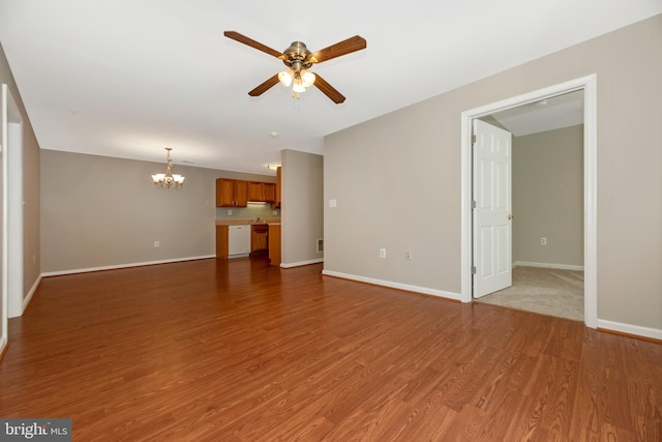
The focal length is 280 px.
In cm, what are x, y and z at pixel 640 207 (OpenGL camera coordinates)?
(241, 10, -216)

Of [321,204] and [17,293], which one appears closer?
[17,293]

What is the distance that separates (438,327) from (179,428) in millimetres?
2049

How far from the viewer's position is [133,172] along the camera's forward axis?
6.23 metres

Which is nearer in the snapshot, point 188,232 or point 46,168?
point 46,168

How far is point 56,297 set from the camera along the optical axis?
3.63 m

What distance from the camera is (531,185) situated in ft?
17.5

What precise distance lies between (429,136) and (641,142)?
181cm

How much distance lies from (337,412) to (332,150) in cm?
399

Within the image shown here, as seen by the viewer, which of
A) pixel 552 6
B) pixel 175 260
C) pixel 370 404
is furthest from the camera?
pixel 175 260

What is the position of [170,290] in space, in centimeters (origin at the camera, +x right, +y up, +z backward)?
(-229, -99, -396)

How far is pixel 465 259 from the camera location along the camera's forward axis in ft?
10.4

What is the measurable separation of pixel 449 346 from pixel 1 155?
12.3 feet

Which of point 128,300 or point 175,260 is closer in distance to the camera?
point 128,300

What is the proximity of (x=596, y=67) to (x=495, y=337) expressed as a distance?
7.88ft

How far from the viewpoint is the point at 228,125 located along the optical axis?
4.20 m

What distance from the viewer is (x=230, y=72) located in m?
2.71

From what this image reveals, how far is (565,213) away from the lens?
16.2 feet

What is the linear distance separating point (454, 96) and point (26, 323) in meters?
5.00

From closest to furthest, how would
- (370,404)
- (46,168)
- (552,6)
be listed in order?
(370,404), (552,6), (46,168)

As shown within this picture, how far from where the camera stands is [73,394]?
1.56 m

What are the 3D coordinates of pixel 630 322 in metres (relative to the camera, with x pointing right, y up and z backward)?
(2.37, -0.80, -2.21)

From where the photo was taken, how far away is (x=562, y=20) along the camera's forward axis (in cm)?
209
